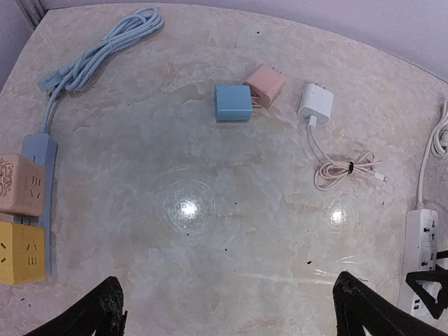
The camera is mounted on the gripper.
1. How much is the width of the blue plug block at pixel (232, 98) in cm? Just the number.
4.3
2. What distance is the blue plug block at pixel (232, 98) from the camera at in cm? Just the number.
28.8
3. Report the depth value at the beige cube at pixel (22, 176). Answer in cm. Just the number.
18.6
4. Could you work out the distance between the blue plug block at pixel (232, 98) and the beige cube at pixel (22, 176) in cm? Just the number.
24.8
